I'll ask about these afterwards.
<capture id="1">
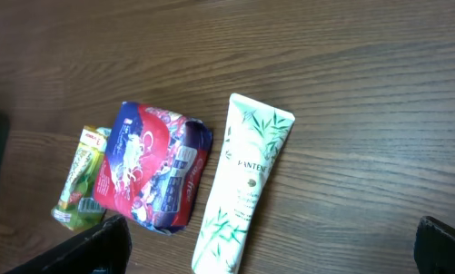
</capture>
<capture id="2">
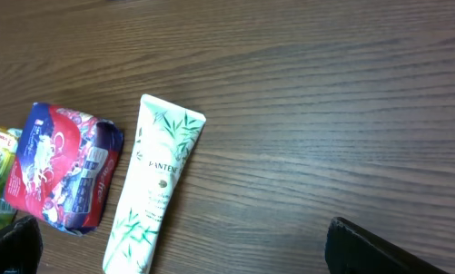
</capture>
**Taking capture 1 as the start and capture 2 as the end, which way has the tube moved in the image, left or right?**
left

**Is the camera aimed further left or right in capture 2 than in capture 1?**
right

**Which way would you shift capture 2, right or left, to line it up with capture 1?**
right

